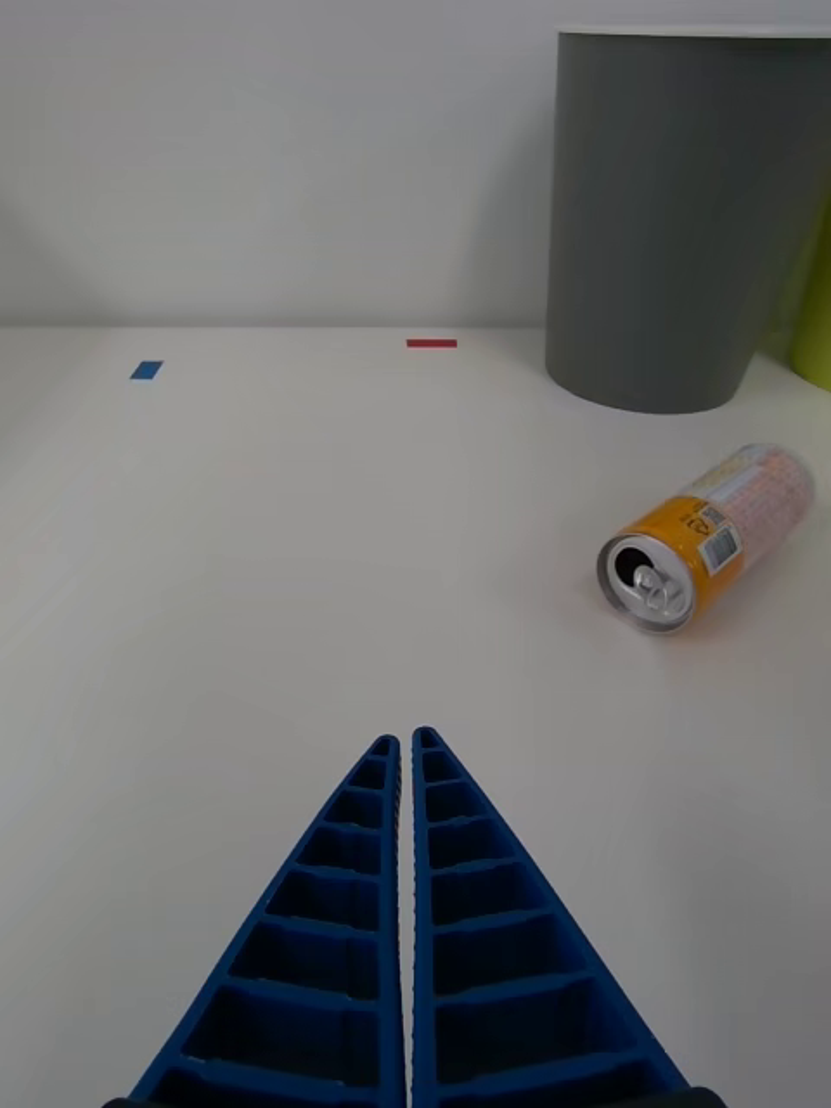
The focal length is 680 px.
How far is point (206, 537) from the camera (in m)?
0.386
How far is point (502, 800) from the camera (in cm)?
25.6
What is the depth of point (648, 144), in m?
0.402
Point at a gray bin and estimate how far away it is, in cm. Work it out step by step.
Pixel: (676, 210)
Endpoints: (682, 410), (697, 39)
Apparent span = sqrt((697 - 682)^2 + (410 - 39)^2) = 371 px
True span: about 22.9 cm
Depth = focal length * true span / apparent span = 680 * 22.9 / 371 = 42.0 cm
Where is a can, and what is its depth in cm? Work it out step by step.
Pixel: (667, 566)
Endpoints: (679, 495), (739, 576)
Apparent span = sqrt((739 - 679)^2 + (576 - 495)^2) = 101 px
True span: about 4.7 cm
Depth = focal length * true span / apparent span = 680 * 4.7 / 101 = 31.6 cm
